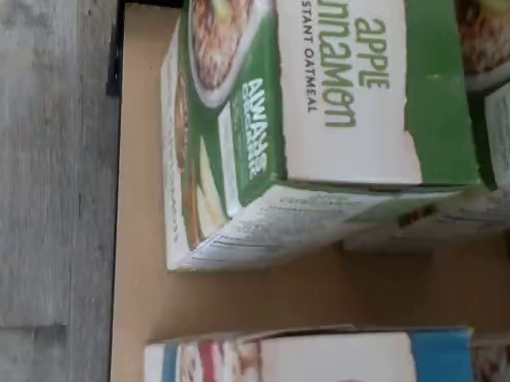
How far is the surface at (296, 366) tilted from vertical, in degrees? 85
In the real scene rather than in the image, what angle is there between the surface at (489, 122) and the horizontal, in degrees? 86
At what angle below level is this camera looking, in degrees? 70
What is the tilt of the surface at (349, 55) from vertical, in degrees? 86
